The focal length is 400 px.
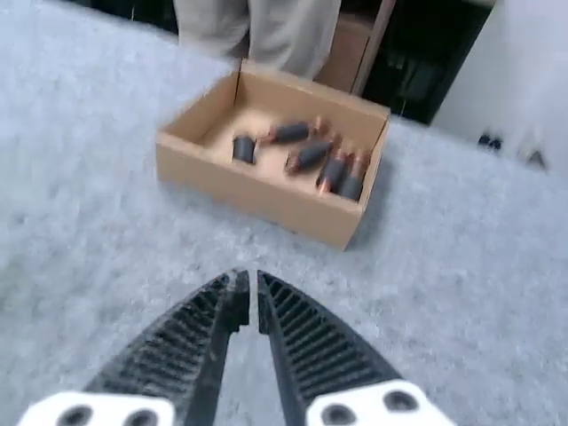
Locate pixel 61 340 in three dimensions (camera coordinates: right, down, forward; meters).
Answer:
(-0.114, 0.070, 0.210)

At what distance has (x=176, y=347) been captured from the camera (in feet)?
0.30

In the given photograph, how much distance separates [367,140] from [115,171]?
0.22m

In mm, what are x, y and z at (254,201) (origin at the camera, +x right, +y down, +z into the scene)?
(-19, -3, 291)

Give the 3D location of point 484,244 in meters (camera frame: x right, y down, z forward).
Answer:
(0.157, 0.030, 0.312)

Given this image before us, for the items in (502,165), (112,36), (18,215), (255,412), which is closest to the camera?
(255,412)

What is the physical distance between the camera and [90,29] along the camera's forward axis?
1.484ft

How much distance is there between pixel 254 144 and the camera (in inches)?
13.60

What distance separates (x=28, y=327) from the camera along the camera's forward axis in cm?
21.2

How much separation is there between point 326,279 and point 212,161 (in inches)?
4.40

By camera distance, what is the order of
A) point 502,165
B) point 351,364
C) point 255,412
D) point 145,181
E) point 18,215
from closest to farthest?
point 351,364
point 255,412
point 18,215
point 145,181
point 502,165

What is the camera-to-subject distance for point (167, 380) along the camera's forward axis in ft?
0.27

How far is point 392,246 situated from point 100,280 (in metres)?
0.20

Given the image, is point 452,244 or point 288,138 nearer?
point 452,244

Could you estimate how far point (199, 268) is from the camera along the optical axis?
0.833ft

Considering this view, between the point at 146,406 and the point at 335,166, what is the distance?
0.893 ft

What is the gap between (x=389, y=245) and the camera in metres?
0.30

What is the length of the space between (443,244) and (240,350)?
174mm

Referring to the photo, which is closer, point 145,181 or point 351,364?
point 351,364

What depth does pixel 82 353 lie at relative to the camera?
20.7cm

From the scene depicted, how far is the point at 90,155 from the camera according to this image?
31.1 centimetres

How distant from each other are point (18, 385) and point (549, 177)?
0.44 meters

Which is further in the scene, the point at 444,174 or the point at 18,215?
the point at 444,174
